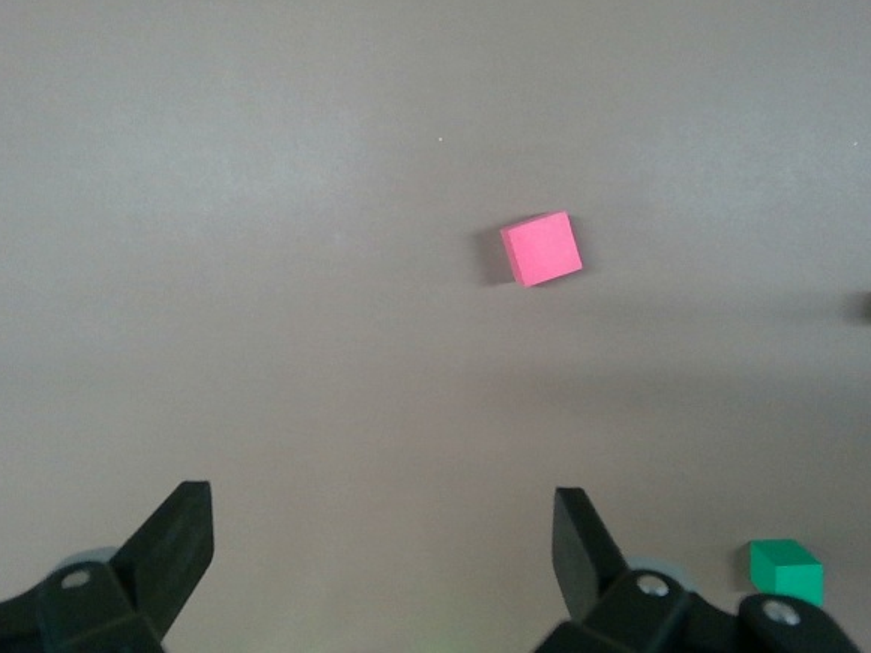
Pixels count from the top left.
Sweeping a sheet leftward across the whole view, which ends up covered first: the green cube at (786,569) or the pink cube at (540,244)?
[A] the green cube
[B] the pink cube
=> [A] the green cube
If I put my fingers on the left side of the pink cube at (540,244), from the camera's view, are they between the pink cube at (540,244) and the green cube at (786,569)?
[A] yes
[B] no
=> [B] no
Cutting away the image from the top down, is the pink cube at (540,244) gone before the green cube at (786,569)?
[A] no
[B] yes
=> [B] yes
